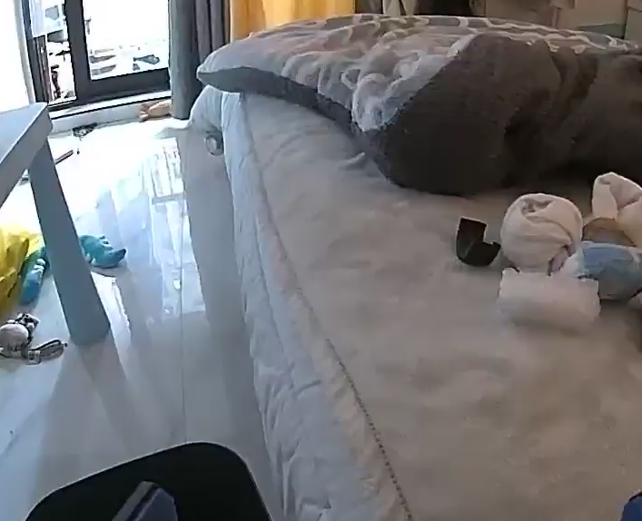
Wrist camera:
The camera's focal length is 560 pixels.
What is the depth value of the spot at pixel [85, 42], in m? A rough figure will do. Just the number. 2.11
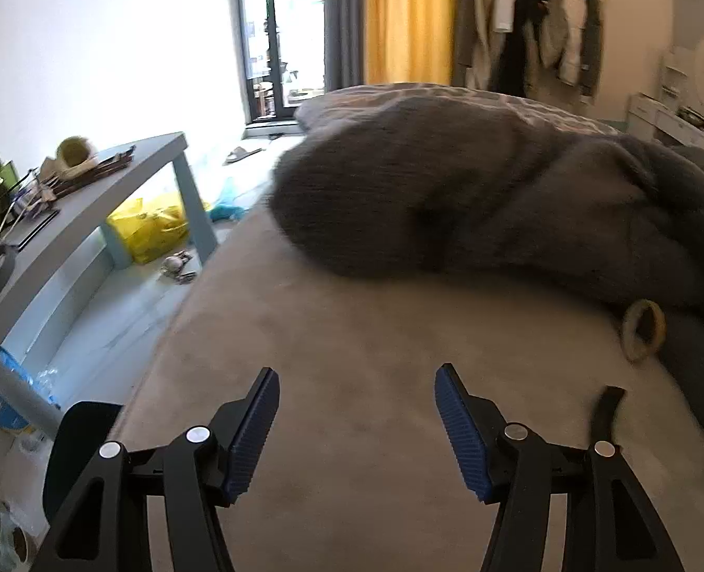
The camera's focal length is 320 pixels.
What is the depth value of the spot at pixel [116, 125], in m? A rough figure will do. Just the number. 0.90
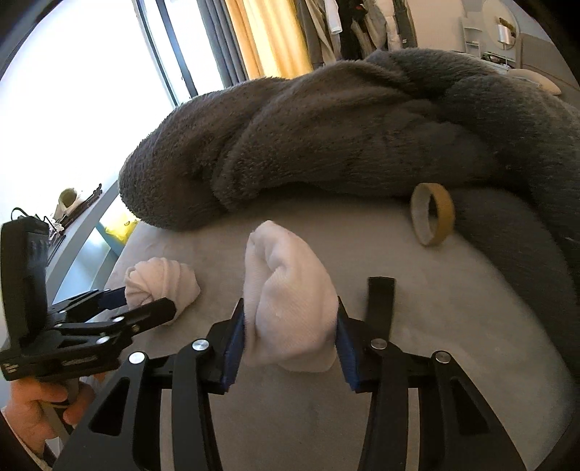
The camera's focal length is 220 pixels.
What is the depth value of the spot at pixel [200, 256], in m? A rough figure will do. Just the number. 0.22
